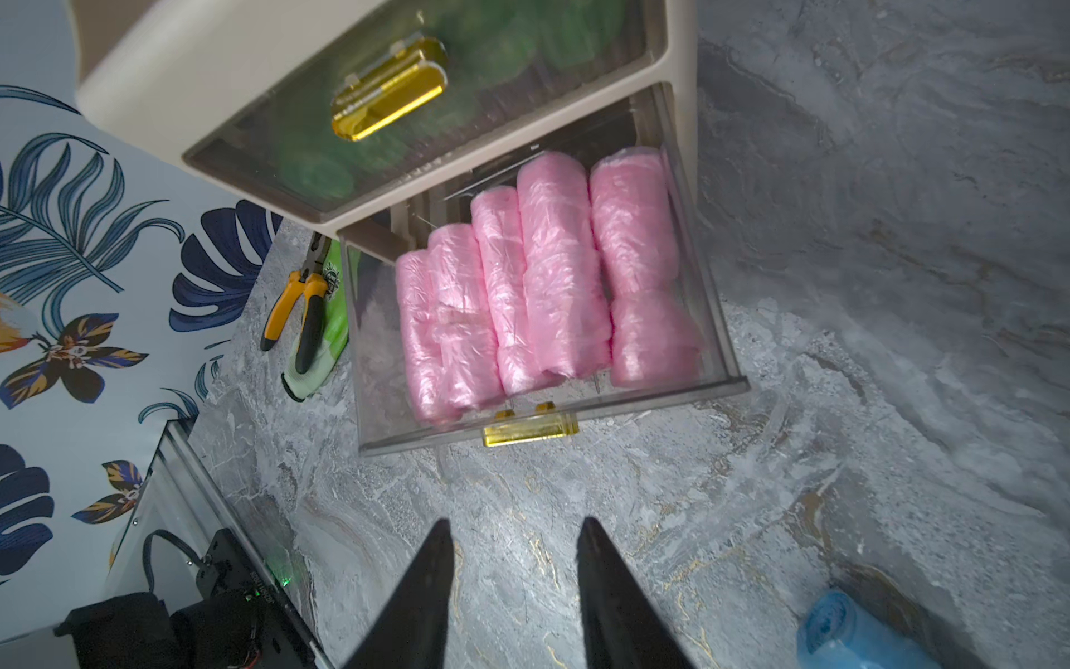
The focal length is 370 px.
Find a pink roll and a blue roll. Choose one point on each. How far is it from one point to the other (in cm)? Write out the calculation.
Pink roll: pixel (496, 207), depth ≈ 19.7 cm
Blue roll: pixel (841, 639), depth ≈ 18.4 cm
Offset across the image ≈ 26.5 cm
Depth offset = 19.7 - 18.4 = 1.3 cm
Total distance = √(offset across the image² + depth offset²) = √(26.5² + 1.3²) = 26.5 cm
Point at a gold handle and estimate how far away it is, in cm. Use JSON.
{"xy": [407, 80], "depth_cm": 12.2}
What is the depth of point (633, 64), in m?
0.14
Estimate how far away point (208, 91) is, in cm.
12.7
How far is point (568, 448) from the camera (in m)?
0.29
